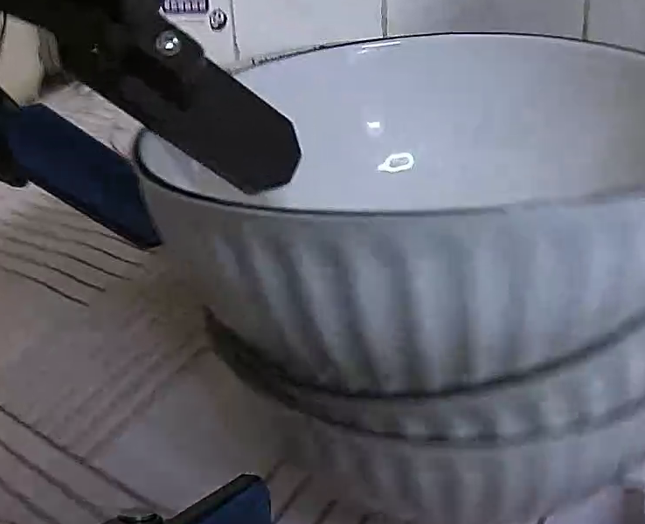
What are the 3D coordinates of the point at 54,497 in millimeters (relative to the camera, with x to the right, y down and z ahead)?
(-88, 70, 181)

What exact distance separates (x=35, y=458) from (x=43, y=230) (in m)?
0.183

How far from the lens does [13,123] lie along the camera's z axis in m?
0.184

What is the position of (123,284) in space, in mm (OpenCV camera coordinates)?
(-91, 8, 285)

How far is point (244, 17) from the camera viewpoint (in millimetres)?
508

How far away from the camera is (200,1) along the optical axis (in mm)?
520

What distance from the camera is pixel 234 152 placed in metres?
0.149

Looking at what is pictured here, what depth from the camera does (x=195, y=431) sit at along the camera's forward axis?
19.8cm

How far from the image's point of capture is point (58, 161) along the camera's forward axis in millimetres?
185

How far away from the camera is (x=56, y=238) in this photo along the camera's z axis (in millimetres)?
336

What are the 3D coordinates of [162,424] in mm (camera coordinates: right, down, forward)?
(-54, 51, 204)

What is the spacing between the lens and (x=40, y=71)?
1.813 ft

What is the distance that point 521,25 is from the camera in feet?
1.307
